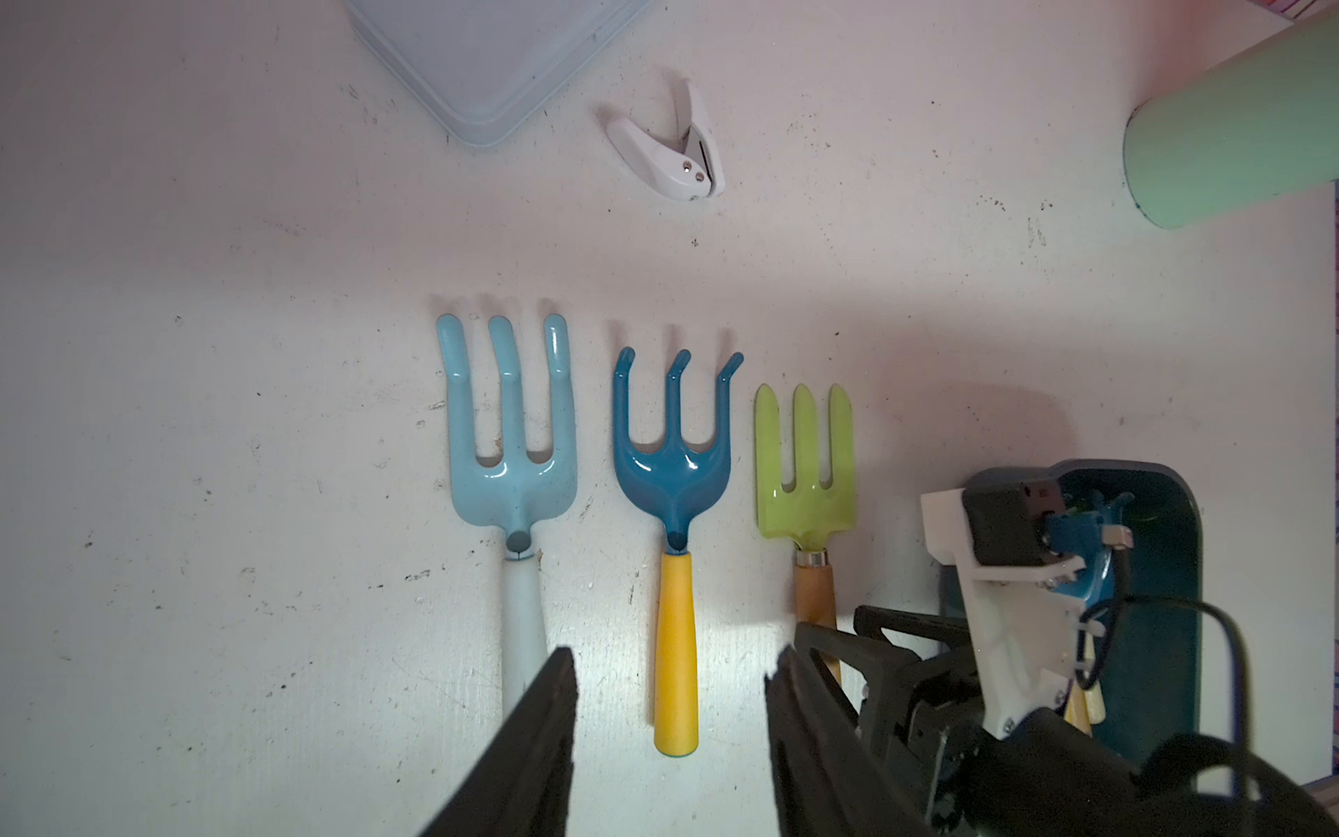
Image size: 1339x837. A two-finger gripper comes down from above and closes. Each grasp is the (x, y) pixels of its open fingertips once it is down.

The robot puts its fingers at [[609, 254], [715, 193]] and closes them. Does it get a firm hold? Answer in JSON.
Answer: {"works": false, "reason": "slips"}

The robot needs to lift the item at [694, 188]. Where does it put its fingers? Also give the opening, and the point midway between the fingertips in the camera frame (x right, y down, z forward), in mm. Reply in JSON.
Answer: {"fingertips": [[611, 193], [726, 134]], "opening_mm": 82, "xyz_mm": [0, -136, 274]}

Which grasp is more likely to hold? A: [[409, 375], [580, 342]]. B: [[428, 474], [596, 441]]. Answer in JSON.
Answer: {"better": "B", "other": "off_balance"}

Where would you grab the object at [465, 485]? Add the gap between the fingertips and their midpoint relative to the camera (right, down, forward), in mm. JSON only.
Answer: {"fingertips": [[424, 469], [597, 471]], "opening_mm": 88, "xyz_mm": [-84, 30, 252]}

